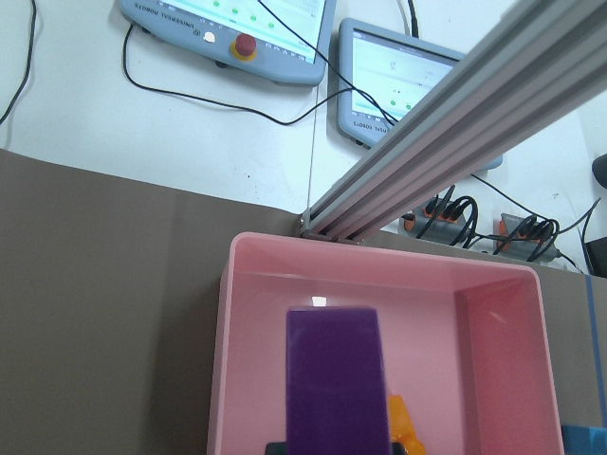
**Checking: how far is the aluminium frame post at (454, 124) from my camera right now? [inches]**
The depth is 11.3 inches.

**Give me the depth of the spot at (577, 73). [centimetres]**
That's 22.9 centimetres.

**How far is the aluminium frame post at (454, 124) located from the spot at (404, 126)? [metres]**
Looks like 0.041 metres.

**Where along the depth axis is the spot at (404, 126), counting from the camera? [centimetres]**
About 31.9 centimetres.

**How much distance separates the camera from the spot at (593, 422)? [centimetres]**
It's 54.7 centimetres away.

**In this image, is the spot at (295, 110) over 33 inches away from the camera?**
No.

